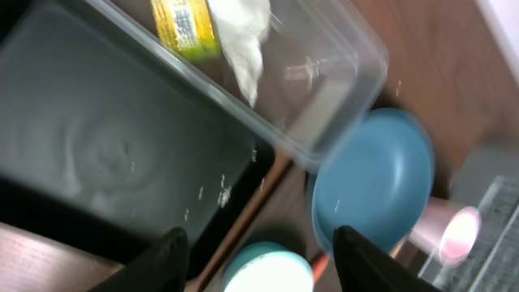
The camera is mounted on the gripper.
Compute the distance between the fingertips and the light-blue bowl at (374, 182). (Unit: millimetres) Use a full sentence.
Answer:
The separation between the fingertips and the light-blue bowl at (374, 182) measures 352 mm.
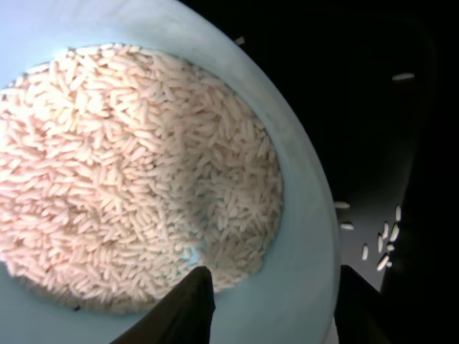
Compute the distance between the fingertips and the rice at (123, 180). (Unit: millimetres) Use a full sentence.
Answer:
The separation between the fingertips and the rice at (123, 180) measures 56 mm.
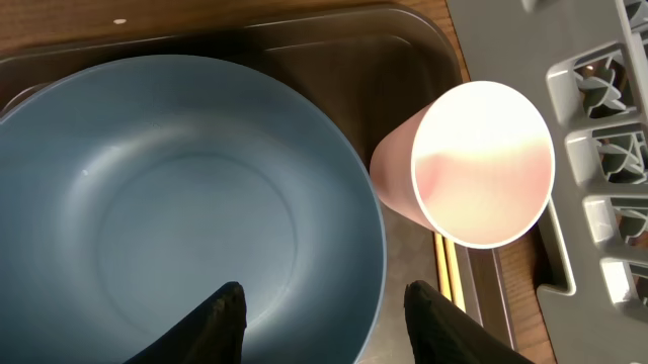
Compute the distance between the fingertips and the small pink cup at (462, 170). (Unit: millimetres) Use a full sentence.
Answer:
The separation between the fingertips and the small pink cup at (462, 170) measures 144 mm.
